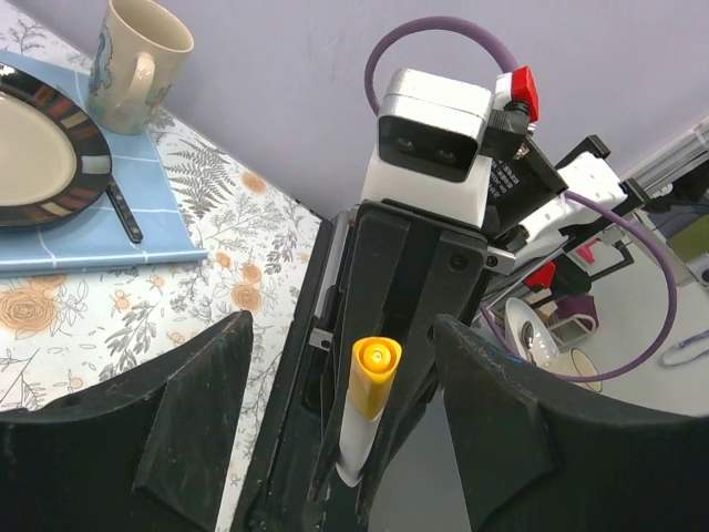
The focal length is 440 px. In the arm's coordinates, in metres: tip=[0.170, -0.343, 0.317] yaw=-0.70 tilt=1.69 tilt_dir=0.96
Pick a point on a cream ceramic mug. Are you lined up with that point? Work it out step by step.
Cream ceramic mug: pixel (146, 43)
Where the gripper would land if it went straight down: below the picture
Gap right in the picture: about -0.161 m
Gap up in the picture: about 0.396 m
Picture right, in the arm's axes = (cos(yaw), sin(yaw)) = (cos(-0.70), sin(-0.70)) = (0.765, -0.644)
Picture up, in the arm's axes = (-sin(yaw), cos(yaw)) = (0.644, 0.765)
Move = gap right * picture right + gap up * picture up = -0.161 * (0.765, -0.644) + 0.396 * (0.644, 0.765) = (0.132, 0.407) m
New position = tip + move = (0.170, -0.343) + (0.132, 0.407) = (0.302, 0.064) m
Length of the move = sqrt(0.132^2 + 0.407^2) = 0.428 m
Lined up (within 0.02 m)? 0.428 >= 0.02, so no
